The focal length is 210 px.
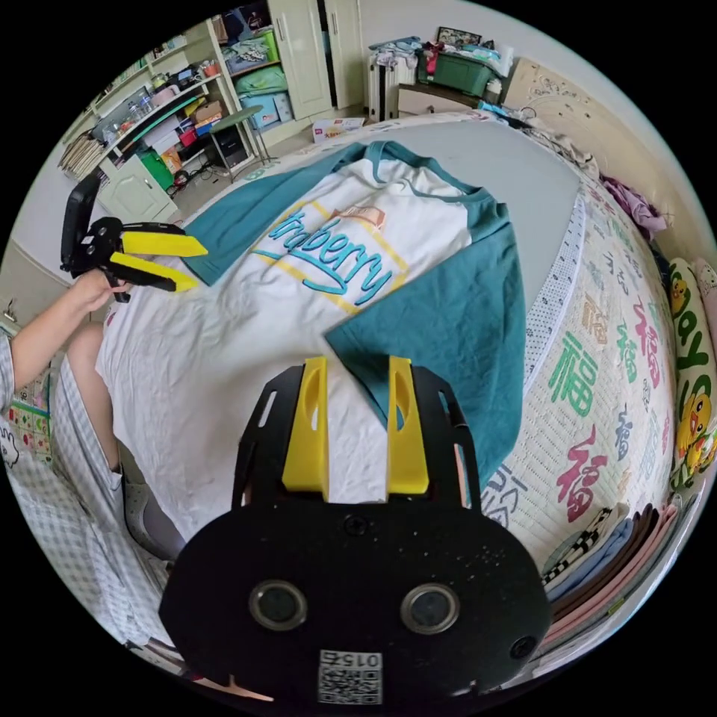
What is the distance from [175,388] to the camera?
7.82 inches

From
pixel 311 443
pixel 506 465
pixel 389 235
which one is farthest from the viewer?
pixel 389 235

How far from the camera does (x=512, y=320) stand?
209mm

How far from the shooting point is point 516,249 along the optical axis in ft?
0.77

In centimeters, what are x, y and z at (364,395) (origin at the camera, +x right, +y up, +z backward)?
(0.4, -2.9, -19.4)

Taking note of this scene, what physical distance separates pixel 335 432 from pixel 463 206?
0.36 m

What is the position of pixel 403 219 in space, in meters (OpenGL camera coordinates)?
(0.058, 0.194, -0.242)

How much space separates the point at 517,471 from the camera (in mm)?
181

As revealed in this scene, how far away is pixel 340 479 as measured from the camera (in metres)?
0.18

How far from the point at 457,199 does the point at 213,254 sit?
1.249 feet

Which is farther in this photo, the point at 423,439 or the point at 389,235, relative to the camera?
the point at 389,235

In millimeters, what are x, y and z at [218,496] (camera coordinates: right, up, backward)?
(-153, -143, -171)

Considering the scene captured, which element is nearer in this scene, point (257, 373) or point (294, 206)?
point (257, 373)

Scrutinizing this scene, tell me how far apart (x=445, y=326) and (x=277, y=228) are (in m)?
0.26

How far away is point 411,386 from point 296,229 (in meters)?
0.27

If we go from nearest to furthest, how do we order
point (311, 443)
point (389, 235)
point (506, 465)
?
1. point (311, 443)
2. point (506, 465)
3. point (389, 235)

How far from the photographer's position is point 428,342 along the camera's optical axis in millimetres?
203

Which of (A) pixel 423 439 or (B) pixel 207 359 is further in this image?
(B) pixel 207 359

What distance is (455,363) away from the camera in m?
0.20

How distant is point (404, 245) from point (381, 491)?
0.27m

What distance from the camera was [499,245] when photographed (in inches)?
9.20

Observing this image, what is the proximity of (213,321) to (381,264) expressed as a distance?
21.0cm

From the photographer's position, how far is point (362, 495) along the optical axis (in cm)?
17.5
